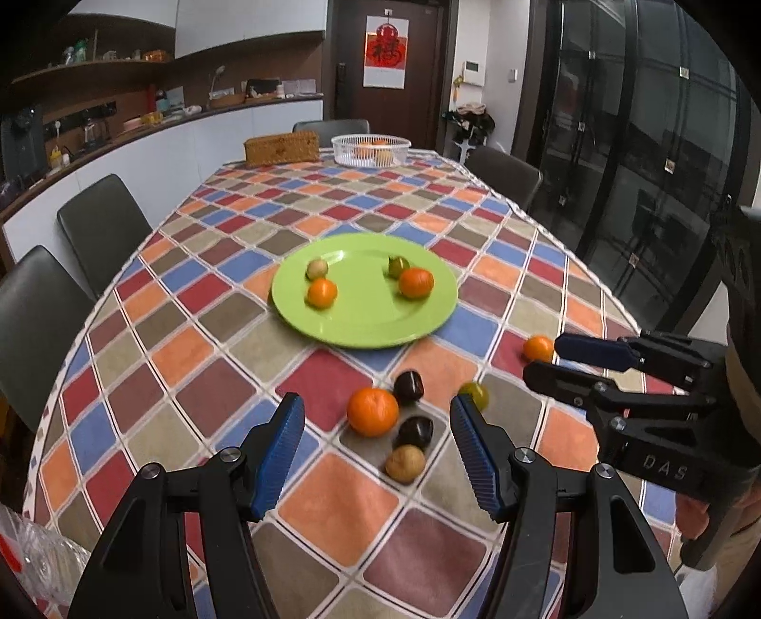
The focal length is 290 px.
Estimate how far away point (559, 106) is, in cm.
116.9
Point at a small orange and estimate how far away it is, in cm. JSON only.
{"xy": [539, 349], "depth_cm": 27.2}
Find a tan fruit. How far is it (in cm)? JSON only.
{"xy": [404, 464], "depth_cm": 18.7}
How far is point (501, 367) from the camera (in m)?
0.280
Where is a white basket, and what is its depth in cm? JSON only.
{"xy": [371, 150], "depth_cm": 76.1}
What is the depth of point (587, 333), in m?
0.327
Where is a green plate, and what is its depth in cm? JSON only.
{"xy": [371, 324], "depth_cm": 30.9}
